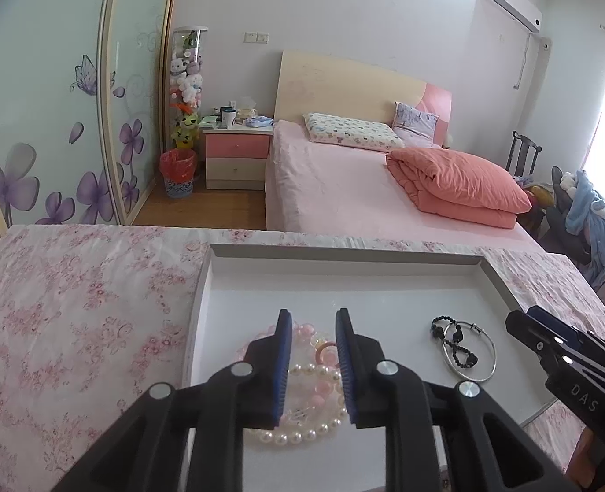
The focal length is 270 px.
Camera-to-point at [393, 216] range, in mm?
=> 1061 mm
I need the actual distance from the point at [393, 216] to the point at [324, 75], not the on-screen one. Use mm.
=> 1346 mm
Give the depth of the point at [121, 300] relative to the camera. Use mm.
=> 212 mm
the point at [299, 191] or the point at [520, 384] nearer to camera
=> the point at [520, 384]
What's the distance between the point at [520, 384] and the point at [121, 300], in mm?
=> 407 mm
Which of the two, the point at [355, 152] or the point at [459, 212], is further from the camera?
=> the point at [355, 152]
I need the actual distance from the point at [299, 191] to the point at [459, 212], not the on-screen one. Use mm.
=> 742 mm
